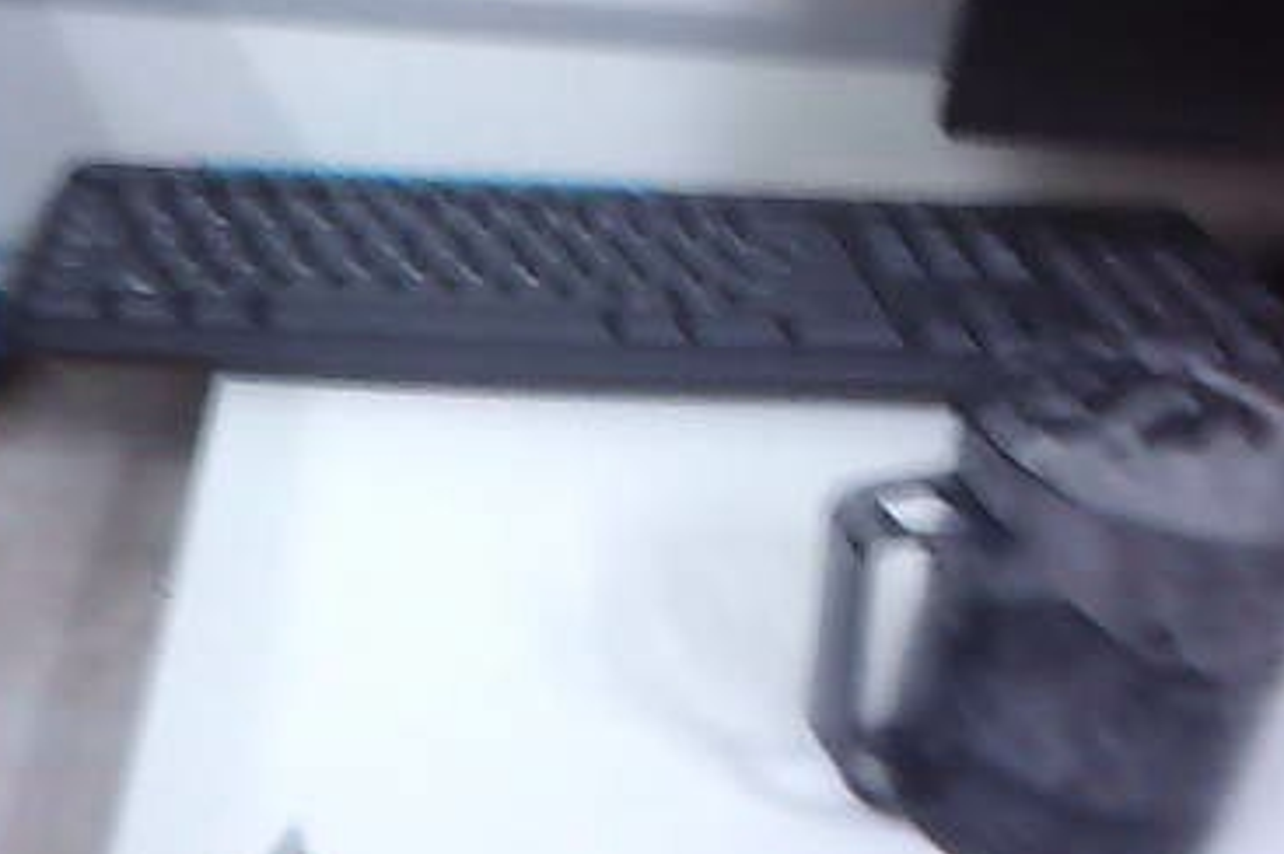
- Seen in the photo, is the black keyboard at pixel (323, 274) positioned left or right of the dark dimpled cup?
- Left
- Would you say the dark dimpled cup is narrower than 5.1 cm?
- No
- If the dark dimpled cup stays put, does the black keyboard at pixel (323, 274) need a nudge closer to the camera or farther from the camera to meet it?
- Closer
- The direction from the dark dimpled cup to the black keyboard at pixel (323, 274) in the image: down or up?
- Up
